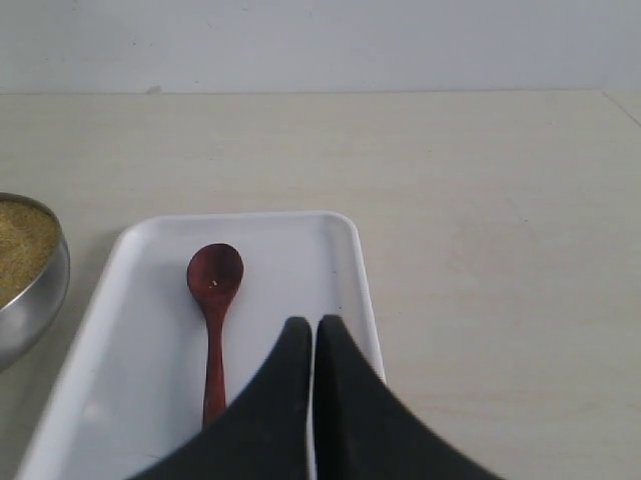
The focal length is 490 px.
which is deeper point (211, 43) or point (523, 220)
Answer:
Point (211, 43).
how far away is point (365, 266) from the camera in this shot
[millimeters]
Answer:
Roughly 387mm.
Pick the nearer of point (286, 445) and point (17, 329).
Answer:
Point (286, 445).
What depth would a depth sensor at the camera report for point (242, 461) in millimeters?
Answer:
Roughly 63mm.
